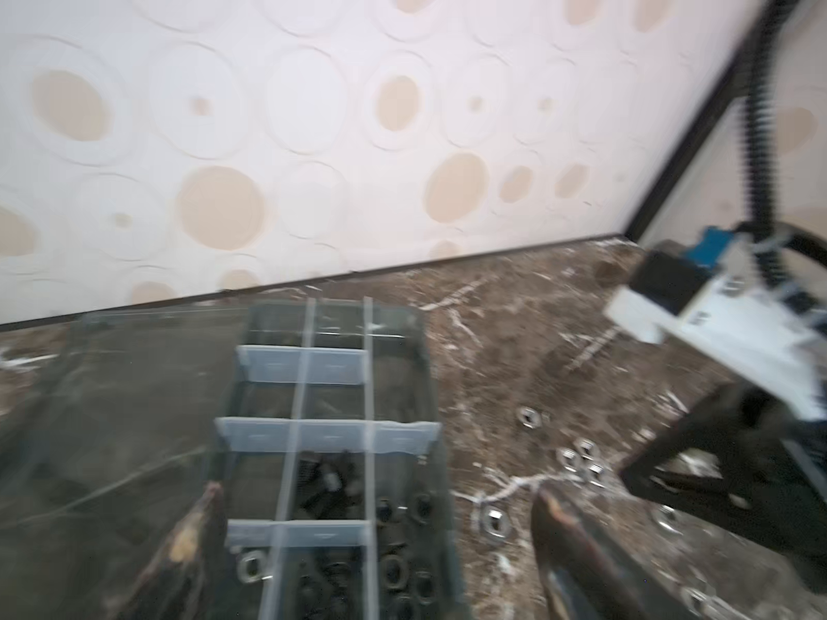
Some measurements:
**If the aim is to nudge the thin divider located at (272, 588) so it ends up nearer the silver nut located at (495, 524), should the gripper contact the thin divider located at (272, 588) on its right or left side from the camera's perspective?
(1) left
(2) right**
1

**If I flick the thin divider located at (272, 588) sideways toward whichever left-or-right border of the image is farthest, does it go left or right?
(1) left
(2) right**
2

